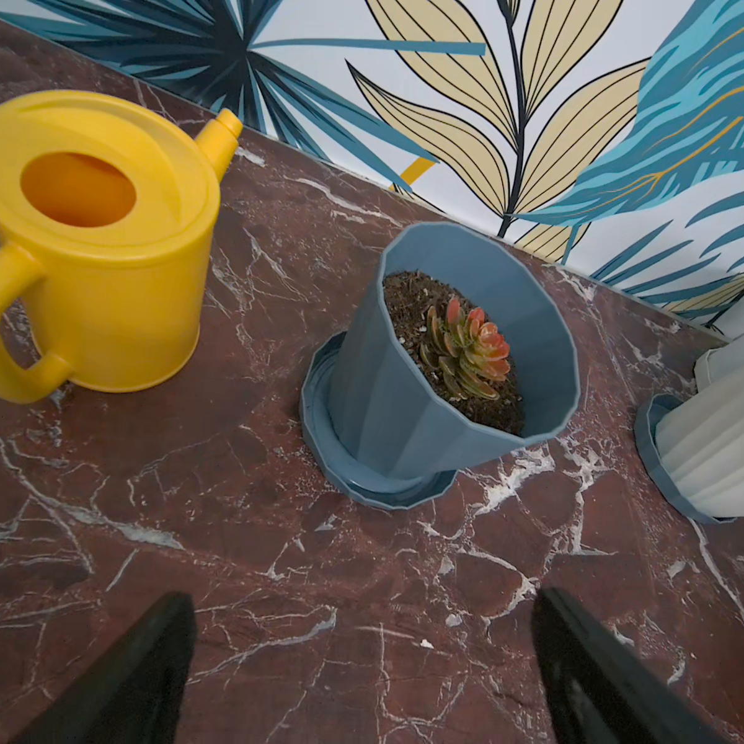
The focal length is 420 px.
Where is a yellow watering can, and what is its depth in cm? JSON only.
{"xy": [93, 181], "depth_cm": 19.1}
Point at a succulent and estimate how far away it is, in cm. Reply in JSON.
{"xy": [465, 347], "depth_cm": 24.6}
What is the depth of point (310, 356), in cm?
32.8
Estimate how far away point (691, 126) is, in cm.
44.5
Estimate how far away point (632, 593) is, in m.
0.36
